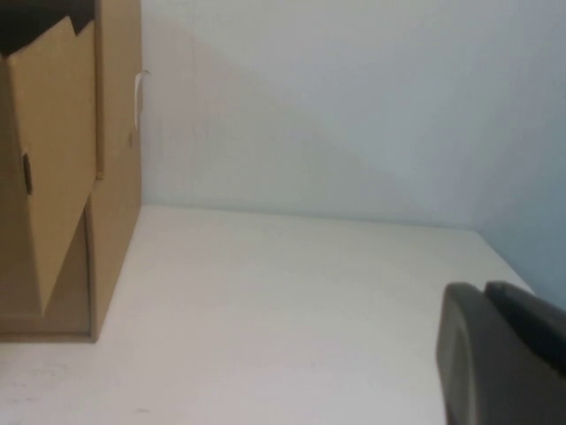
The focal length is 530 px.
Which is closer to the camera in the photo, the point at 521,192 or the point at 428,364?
the point at 428,364

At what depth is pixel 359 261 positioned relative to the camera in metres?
0.62

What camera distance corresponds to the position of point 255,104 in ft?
2.24

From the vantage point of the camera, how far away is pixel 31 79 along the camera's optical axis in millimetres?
245

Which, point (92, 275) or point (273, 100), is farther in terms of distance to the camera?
point (273, 100)

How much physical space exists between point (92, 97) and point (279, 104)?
33.0cm

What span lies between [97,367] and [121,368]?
0.02 meters

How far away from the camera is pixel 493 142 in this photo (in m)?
0.71

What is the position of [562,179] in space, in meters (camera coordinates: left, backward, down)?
(-0.387, -0.726, -0.053)

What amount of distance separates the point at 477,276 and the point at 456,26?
300 mm

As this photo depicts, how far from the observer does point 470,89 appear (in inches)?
26.74

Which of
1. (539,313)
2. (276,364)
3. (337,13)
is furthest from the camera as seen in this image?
(337,13)

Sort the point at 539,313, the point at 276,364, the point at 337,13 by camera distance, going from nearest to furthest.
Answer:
the point at 539,313 < the point at 276,364 < the point at 337,13

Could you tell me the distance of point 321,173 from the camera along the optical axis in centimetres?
72.3

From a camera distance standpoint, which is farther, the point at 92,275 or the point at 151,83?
the point at 151,83

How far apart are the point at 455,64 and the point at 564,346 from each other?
0.64m

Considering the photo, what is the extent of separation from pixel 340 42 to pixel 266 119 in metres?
0.13

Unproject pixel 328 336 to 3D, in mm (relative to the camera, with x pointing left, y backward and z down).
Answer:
(-46, -471, 104)

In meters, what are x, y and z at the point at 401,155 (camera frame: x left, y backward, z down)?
(-0.167, -0.714, -0.084)

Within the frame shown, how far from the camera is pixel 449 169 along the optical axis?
723 millimetres

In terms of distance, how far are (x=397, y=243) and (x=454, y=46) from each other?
0.25 metres

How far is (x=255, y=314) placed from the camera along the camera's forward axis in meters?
0.50

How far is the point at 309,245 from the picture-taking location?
65.5cm
